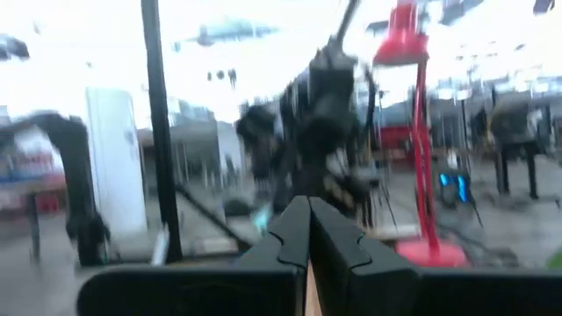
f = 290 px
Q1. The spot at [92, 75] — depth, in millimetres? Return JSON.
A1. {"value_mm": 3308}

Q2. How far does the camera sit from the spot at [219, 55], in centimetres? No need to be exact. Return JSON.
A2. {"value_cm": 395}

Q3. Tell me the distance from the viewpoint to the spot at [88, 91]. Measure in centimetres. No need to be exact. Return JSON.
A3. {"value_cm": 339}

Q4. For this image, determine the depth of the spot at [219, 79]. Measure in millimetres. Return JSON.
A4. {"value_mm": 3988}

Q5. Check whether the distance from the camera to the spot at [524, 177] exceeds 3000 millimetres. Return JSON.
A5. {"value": true}

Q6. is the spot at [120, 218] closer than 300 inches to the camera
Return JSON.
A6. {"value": true}

